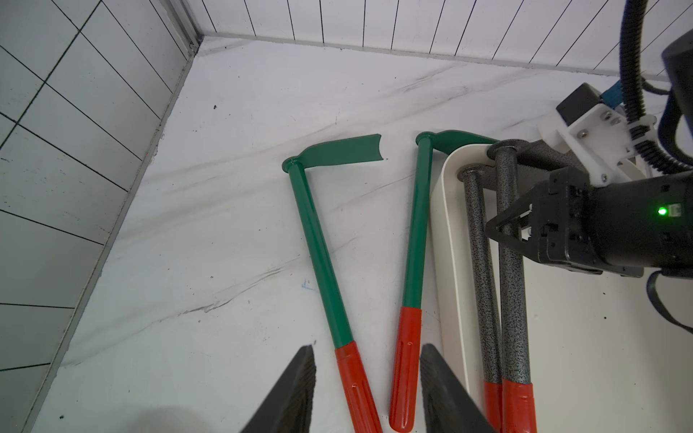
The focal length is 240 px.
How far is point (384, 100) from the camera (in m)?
0.405
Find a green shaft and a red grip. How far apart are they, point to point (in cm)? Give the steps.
Green shaft: at (333, 304), depth ~ 26.7 cm
Red grip: at (405, 375), depth ~ 24.8 cm
Offset across the image ~ 9.7 cm
Depth offset = 26.7 - 24.8 = 1.9 cm
Total distance = sqrt(offset across the image**2 + depth offset**2) = sqrt(9.7**2 + 1.9**2) = 9.9 cm
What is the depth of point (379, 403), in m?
0.253
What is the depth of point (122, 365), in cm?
25.3
